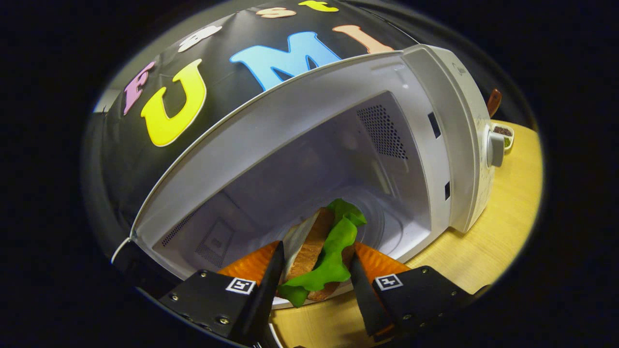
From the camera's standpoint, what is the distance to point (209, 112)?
1.120 ft

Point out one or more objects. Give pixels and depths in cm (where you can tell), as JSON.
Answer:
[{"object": "food", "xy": [321, 251], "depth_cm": 10.2}, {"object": "small dish", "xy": [504, 131]}]

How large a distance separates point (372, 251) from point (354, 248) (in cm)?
1.5

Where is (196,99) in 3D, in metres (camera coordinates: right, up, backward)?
(-0.343, 0.264, -0.310)

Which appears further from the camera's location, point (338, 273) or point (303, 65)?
point (303, 65)

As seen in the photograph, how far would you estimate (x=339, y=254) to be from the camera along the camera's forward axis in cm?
9.8

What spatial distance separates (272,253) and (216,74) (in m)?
0.56

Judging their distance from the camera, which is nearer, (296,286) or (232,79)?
(296,286)

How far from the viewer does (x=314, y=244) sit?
0.337 feet

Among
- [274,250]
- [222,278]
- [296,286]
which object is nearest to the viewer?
[222,278]

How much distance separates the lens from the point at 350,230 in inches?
4.24

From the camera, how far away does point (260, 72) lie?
347 millimetres

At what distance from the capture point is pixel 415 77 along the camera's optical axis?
0.227 feet

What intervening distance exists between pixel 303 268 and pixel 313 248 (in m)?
0.02

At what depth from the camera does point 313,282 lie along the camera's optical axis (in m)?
0.08

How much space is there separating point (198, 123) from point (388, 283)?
524mm

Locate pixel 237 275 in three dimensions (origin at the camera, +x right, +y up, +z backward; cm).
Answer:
(-4.4, -6.7, -6.7)

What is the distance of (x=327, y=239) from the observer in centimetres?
10.6
